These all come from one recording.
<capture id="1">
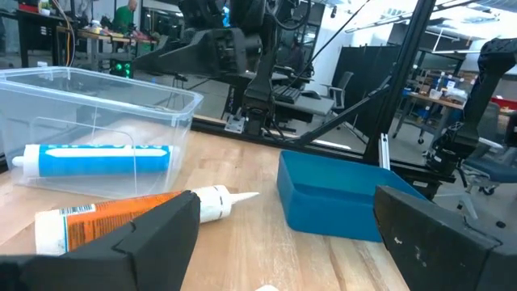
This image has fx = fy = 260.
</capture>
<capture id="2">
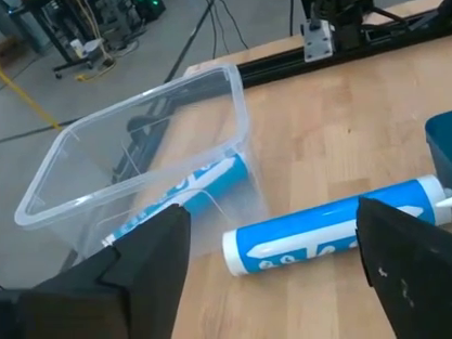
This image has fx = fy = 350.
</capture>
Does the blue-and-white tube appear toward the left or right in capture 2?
right

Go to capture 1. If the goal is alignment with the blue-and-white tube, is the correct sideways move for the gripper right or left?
left

